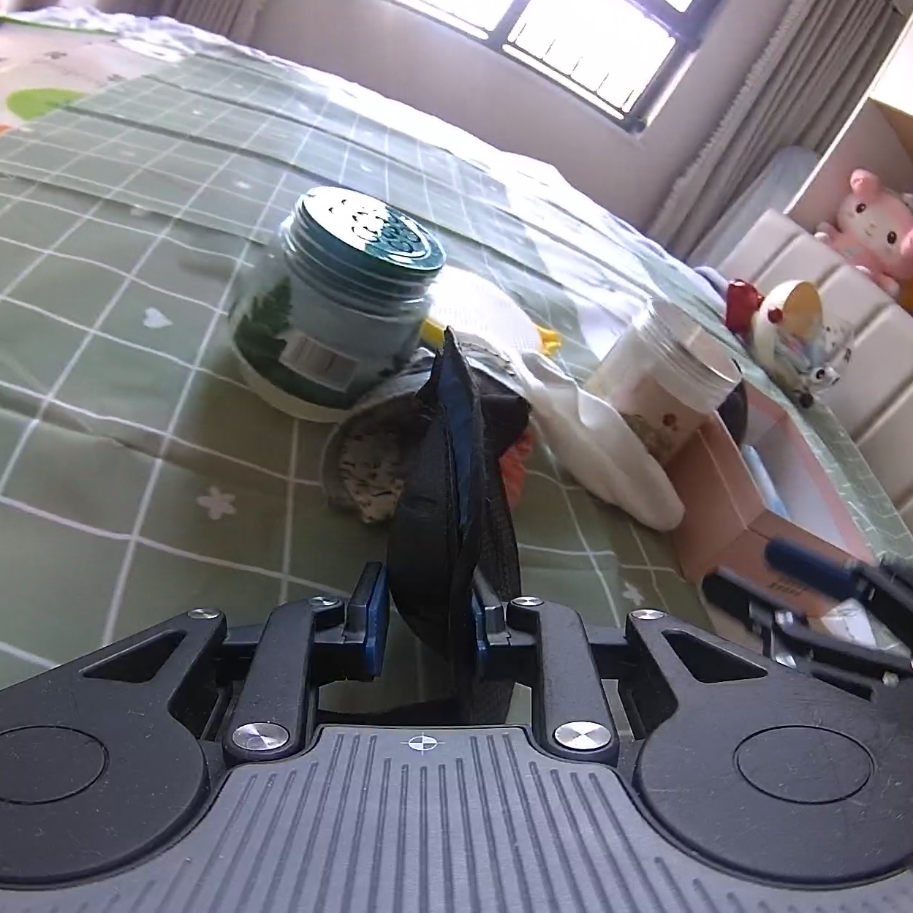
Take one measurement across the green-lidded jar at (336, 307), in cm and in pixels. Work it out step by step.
True size ≈ 7.3 cm
Endpoints: (262, 256), (409, 358)
Size in the image = √((409 - 262)² + (358 - 256)²) = 179 px
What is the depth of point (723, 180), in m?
1.80
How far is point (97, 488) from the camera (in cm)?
15.6
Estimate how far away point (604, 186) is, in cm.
201.5
